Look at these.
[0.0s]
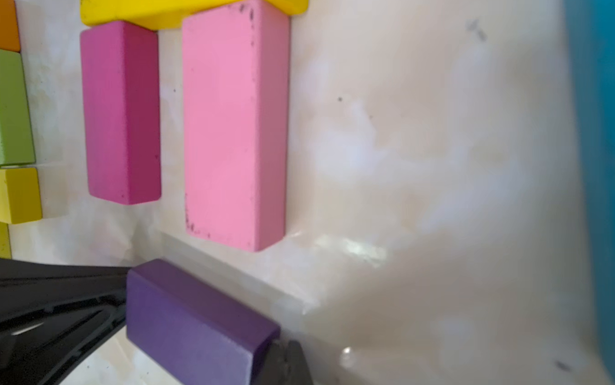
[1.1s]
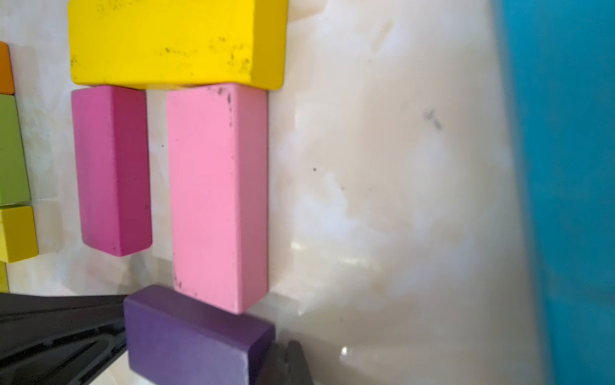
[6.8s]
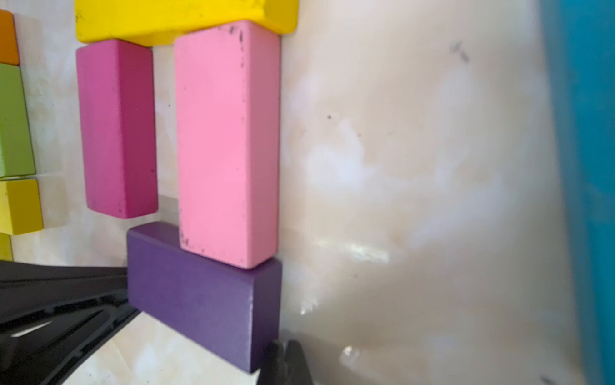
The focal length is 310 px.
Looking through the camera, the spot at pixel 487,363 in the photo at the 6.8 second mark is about 3 inches away.
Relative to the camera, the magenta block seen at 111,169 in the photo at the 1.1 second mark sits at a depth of 4 inches.
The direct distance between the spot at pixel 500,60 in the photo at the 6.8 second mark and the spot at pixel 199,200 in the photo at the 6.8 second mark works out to 3 inches.
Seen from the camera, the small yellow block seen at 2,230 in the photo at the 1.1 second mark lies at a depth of 7 inches.
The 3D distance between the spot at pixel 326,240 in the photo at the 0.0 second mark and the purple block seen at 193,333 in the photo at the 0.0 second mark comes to 2 inches.
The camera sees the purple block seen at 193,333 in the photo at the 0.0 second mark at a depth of 4 inches.
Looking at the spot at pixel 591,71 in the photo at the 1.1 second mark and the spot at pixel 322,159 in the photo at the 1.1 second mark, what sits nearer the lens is the spot at pixel 591,71 in the photo at the 1.1 second mark.
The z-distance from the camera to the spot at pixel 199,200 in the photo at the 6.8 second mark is 3 inches.
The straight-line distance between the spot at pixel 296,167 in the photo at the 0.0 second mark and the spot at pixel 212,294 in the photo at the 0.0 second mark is 2 inches.
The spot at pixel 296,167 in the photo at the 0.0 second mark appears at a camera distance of 4 inches.
